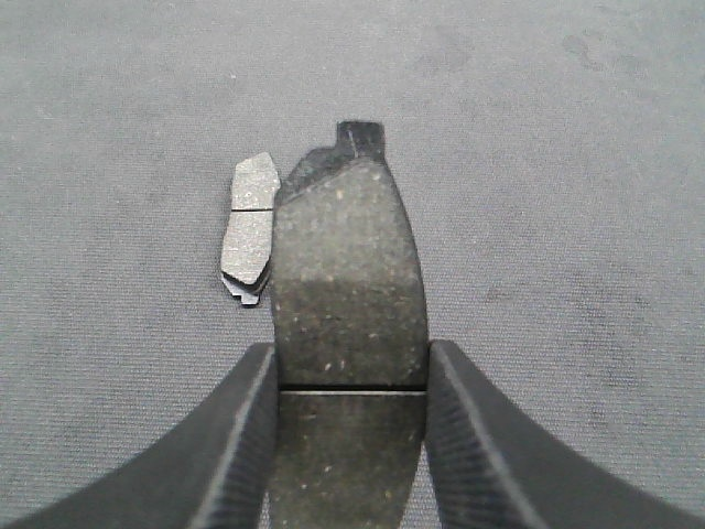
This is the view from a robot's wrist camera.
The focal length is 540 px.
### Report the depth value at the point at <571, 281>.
32.7 cm.

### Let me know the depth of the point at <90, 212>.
35.9 cm.

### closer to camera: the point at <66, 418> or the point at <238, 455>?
The point at <238, 455>.

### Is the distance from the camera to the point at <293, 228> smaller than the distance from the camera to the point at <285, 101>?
Yes.

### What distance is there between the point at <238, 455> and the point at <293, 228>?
4.9 cm.

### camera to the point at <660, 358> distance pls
30.4 cm.

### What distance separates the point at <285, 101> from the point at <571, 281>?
23.8 cm.

